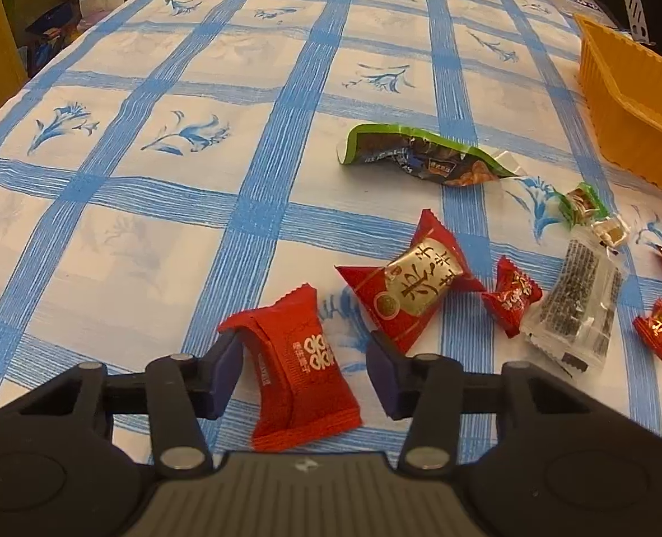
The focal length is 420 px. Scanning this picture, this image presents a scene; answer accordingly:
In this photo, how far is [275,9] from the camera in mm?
381

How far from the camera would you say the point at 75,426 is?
61 millimetres

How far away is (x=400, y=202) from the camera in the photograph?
0.24 metres

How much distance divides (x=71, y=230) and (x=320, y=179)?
0.502 feet

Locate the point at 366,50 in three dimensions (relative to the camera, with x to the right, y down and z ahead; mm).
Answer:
(34, -196, 341)

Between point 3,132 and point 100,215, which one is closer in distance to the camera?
point 100,215

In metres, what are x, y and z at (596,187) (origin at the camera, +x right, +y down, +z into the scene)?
(0.207, -0.058, 0.272)

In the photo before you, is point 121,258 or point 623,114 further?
point 623,114

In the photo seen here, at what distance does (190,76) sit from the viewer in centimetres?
29.9

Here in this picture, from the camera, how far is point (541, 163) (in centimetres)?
27.9

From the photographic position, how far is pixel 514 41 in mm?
400

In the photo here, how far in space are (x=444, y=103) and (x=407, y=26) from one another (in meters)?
0.14

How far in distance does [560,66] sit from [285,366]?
0.45 metres

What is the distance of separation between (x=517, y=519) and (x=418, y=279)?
0.459 ft

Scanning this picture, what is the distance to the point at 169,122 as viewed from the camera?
0.27 meters

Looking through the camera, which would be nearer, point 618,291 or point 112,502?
point 112,502

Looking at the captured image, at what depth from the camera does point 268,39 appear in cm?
33.9

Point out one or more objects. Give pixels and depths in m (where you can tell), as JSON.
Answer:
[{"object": "red snack packet", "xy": [300, 367], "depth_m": 0.158}, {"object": "green wrapper", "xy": [429, 155], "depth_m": 0.234}, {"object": "clear seed bar", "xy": [577, 311]}, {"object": "small red sweet", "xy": [513, 297], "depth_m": 0.189}, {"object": "larger red pouch", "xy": [409, 289], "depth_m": 0.182}]
